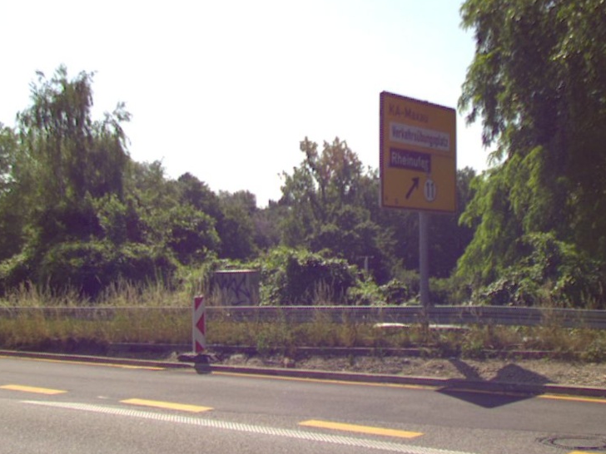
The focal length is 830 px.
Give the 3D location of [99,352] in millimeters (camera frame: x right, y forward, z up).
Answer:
(-4453, 17793, -2683)

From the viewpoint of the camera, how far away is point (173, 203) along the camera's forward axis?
34.0 meters

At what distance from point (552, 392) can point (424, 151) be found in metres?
5.23

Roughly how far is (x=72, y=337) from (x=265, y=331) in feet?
16.9

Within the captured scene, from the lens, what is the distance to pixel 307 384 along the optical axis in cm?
1249

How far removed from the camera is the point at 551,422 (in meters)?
8.64

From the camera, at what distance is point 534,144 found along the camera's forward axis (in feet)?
76.6

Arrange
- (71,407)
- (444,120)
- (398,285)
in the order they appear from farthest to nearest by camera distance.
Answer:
(398,285) → (444,120) → (71,407)

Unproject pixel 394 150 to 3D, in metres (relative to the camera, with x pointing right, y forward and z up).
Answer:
(1.51, 14.13, 1.24)

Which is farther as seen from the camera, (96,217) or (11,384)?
(96,217)

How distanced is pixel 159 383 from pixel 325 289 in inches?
240

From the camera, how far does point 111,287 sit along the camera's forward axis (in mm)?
26055

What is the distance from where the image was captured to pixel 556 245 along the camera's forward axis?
18264 mm

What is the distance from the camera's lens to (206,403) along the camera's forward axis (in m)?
10.7

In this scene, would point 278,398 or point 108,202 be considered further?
point 108,202

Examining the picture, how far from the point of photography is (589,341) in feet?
43.5

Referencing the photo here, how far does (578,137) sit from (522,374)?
377 inches

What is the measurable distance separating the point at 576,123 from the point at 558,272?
4258 mm

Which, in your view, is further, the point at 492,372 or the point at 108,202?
the point at 108,202

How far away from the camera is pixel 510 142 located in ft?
79.6

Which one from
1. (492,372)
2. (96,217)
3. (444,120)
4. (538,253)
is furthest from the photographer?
(96,217)

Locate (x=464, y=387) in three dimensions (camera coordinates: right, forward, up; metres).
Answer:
(2.24, 11.53, -2.17)

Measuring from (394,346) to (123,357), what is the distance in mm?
5825
